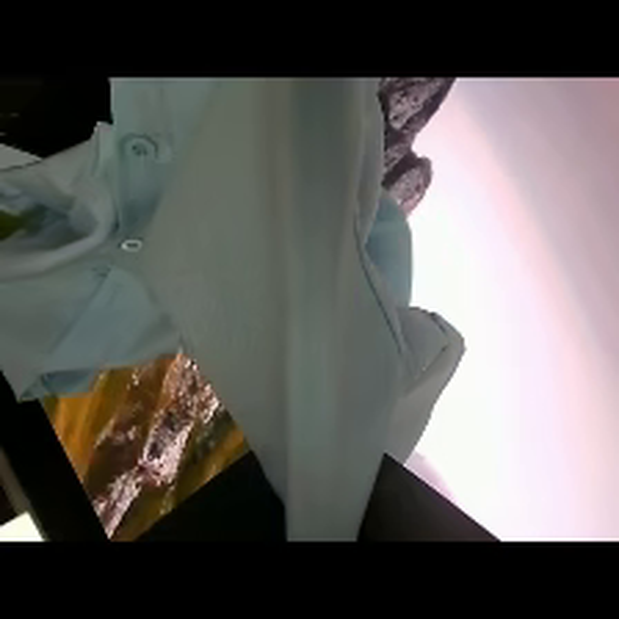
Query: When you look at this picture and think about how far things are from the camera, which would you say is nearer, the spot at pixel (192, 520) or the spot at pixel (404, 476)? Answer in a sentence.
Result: Out of the spot at pixel (192, 520) and the spot at pixel (404, 476), closest to the camera is the spot at pixel (192, 520).
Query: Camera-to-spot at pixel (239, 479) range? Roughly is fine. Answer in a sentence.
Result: The distance between the lens and the spot at pixel (239, 479) is 5 inches.
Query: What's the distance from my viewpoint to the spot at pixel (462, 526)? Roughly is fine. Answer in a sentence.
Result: The spot at pixel (462, 526) appears at a camera distance of 4 inches.
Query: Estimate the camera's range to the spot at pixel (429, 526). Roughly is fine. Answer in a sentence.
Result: From the lens, the spot at pixel (429, 526) is about 4 inches away.
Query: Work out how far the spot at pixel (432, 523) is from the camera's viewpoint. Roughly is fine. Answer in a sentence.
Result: In this image, the depth of the spot at pixel (432, 523) is roughly 4 inches.
